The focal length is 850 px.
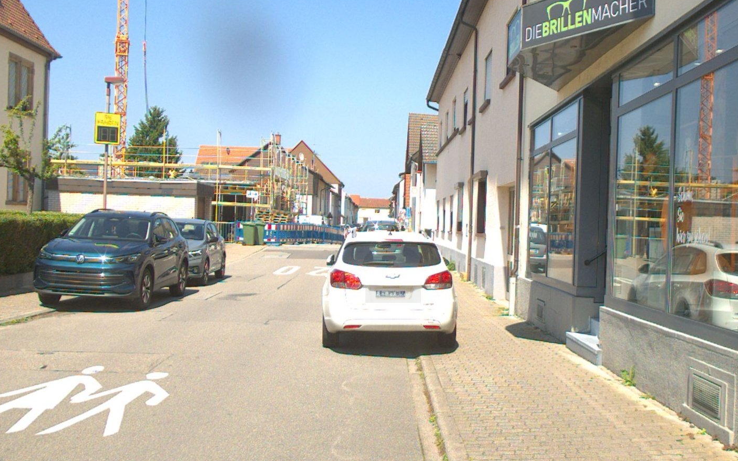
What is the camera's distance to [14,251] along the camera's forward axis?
1668cm

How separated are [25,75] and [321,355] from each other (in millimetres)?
28555

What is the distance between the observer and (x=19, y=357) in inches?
375

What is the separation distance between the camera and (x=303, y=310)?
15.5 m

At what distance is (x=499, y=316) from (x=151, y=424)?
31.3ft

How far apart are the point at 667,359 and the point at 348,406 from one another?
9.37 ft

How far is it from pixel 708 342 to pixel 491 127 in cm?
1402

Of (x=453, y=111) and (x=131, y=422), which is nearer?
(x=131, y=422)

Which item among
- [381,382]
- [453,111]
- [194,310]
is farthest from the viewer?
[453,111]

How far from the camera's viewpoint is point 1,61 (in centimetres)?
3204

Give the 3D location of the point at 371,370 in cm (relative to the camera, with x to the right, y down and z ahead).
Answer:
(3, 155, 981)

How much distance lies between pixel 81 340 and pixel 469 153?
15.8 meters

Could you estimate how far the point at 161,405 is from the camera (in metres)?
7.32

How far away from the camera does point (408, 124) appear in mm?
69978

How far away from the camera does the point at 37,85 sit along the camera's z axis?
1396 inches

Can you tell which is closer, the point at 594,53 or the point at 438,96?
the point at 594,53

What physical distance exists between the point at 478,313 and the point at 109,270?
6640 millimetres

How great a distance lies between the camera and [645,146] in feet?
30.8

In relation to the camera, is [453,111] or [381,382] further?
[453,111]

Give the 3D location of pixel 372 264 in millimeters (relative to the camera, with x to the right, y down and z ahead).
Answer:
(51, 403, 10573)

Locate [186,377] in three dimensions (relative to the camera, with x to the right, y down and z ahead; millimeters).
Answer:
(-1852, 1426, 8719)

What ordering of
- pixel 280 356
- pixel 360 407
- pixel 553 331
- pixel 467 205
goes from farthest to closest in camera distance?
1. pixel 467 205
2. pixel 553 331
3. pixel 280 356
4. pixel 360 407

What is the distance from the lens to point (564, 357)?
1011cm
